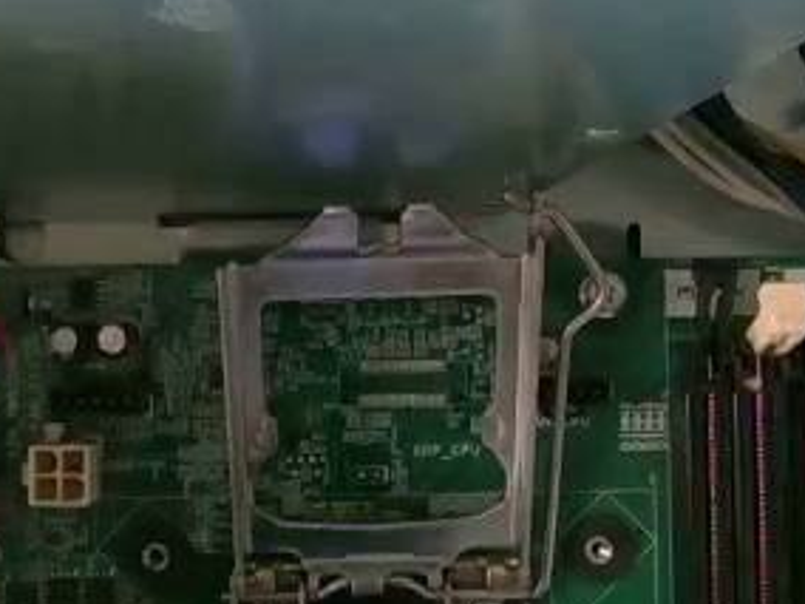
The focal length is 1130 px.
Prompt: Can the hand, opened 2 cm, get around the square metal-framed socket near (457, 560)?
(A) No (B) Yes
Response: A

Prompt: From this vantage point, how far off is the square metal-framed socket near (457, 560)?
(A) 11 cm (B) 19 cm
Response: B

